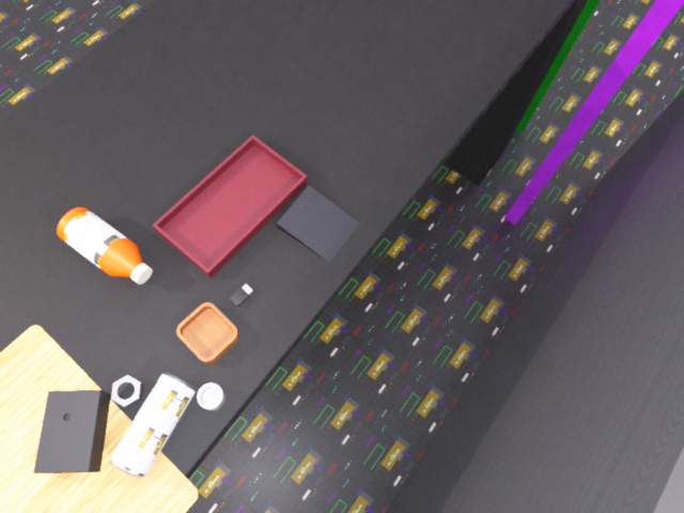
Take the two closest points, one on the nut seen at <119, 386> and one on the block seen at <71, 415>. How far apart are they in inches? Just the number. 0.3
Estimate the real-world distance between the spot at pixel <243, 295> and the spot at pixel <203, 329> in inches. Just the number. 3.1
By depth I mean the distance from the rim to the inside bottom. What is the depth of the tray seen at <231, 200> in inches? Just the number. 0.7
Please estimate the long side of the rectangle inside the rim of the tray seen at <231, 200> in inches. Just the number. 8.8
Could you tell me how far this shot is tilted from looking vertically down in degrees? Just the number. 23
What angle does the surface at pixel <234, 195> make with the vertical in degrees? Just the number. 90
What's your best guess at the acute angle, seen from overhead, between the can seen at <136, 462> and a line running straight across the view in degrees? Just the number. 64
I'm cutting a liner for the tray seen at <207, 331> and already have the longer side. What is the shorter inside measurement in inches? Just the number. 2.3
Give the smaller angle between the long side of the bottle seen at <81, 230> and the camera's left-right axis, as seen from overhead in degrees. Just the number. 35
